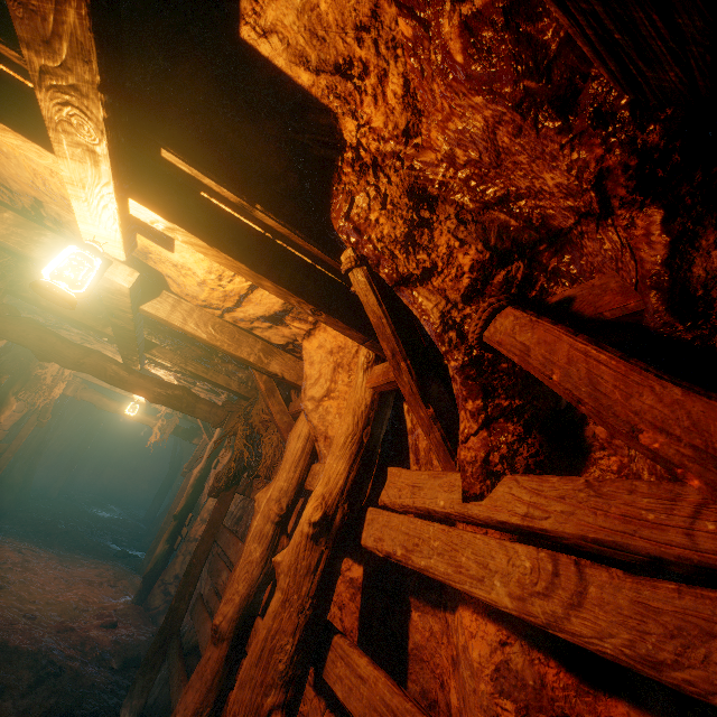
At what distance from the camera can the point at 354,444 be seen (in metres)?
2.48

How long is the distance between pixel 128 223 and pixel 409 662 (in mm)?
3150

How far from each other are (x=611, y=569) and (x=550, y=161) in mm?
1343

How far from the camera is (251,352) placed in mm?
3795

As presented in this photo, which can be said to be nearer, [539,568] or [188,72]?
[539,568]

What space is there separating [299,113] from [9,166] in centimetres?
248

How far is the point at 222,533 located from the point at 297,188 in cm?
474

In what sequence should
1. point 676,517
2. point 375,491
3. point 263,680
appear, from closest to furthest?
point 676,517
point 263,680
point 375,491

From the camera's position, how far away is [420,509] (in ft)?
6.49

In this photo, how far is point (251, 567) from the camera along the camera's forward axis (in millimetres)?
3006

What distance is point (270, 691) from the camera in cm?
192

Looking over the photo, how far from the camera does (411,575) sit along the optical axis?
7.54ft

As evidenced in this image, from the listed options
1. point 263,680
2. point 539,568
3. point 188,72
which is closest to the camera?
point 539,568

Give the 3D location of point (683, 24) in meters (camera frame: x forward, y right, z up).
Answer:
(0.82, 0.74, 0.76)

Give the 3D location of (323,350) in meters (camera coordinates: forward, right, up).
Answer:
(3.46, -0.34, 0.08)

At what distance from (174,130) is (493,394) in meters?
2.03

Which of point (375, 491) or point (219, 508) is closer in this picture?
point (375, 491)

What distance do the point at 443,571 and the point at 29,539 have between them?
43.0ft

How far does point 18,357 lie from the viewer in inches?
287

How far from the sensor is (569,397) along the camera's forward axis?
1051 millimetres

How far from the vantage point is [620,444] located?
143cm

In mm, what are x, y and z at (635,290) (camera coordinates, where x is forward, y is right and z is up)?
(1193, 923, 226)
